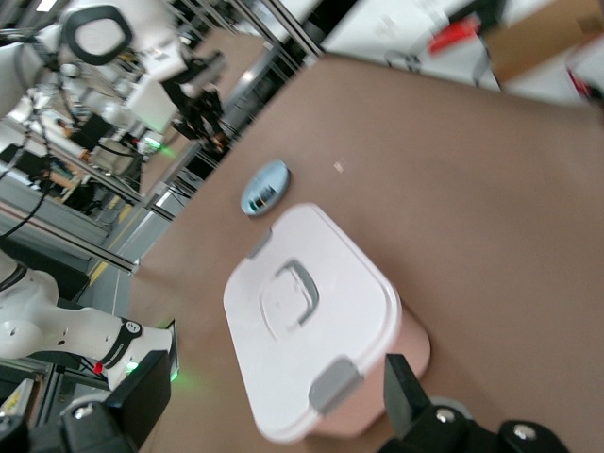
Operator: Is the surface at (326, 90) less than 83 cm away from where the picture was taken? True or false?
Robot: False
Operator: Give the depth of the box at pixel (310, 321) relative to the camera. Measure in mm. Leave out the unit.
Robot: 461
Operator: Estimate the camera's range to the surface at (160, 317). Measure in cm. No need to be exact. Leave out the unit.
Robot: 113
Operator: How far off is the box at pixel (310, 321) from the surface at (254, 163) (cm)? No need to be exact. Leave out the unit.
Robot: 88
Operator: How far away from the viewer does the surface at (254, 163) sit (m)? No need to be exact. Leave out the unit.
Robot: 1.25
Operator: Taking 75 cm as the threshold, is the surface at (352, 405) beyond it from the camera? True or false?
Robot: False
